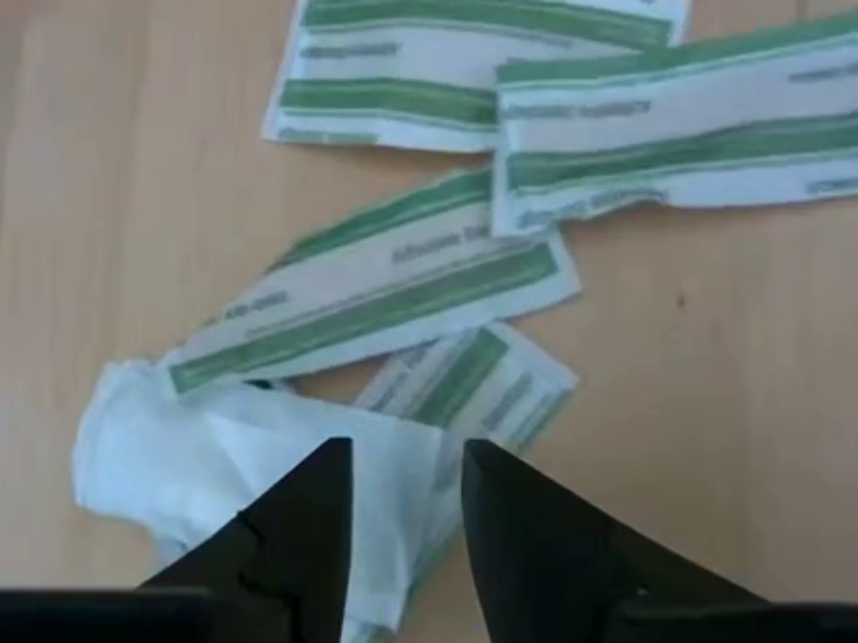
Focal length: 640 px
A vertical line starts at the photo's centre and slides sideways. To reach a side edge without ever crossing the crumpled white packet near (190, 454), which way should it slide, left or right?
right
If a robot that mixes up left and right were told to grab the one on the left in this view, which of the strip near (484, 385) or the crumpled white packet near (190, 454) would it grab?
the strip
